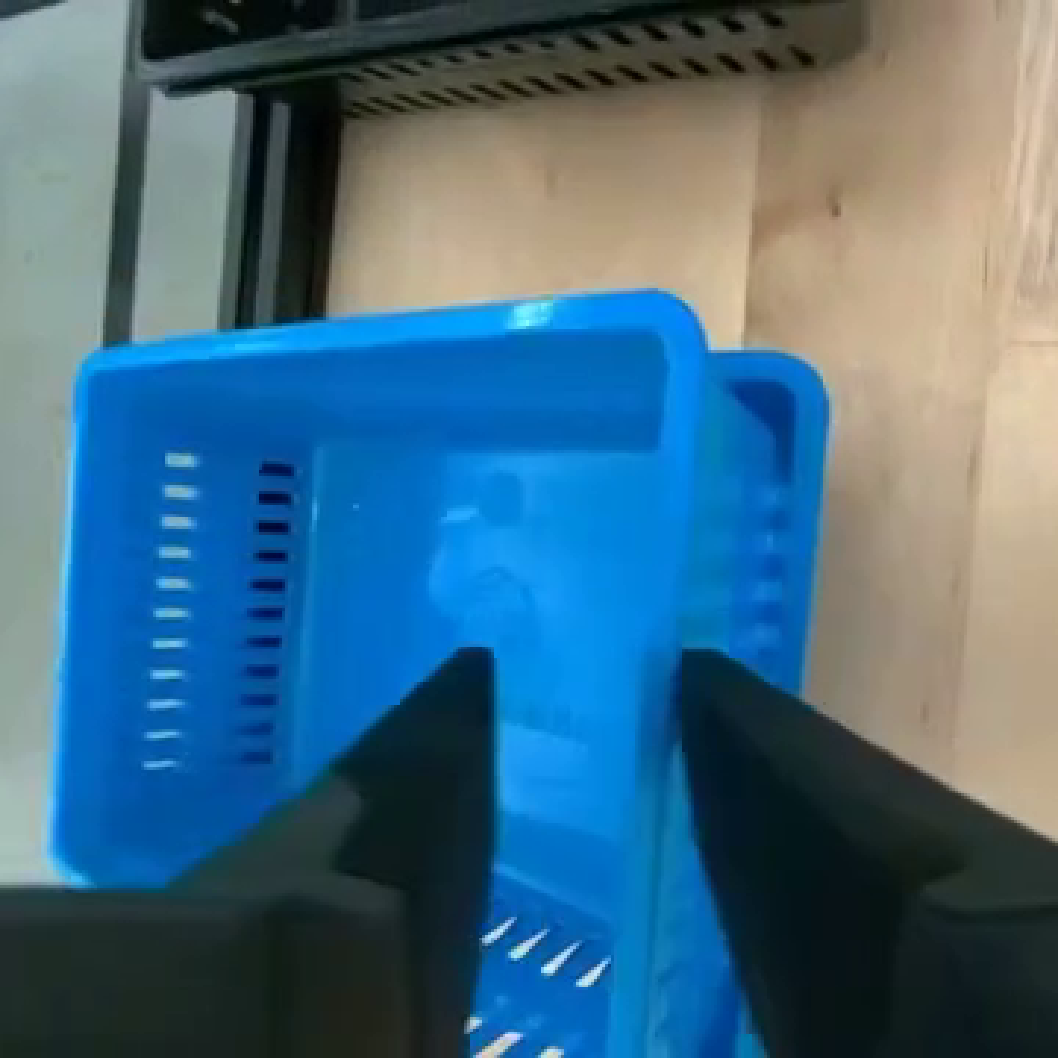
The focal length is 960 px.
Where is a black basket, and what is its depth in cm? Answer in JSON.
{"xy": [412, 54], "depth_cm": 17.8}
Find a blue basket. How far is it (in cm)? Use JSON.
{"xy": [380, 489], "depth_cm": 22.4}
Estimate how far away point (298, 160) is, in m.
0.237
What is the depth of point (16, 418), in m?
1.641
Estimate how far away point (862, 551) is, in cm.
18.6
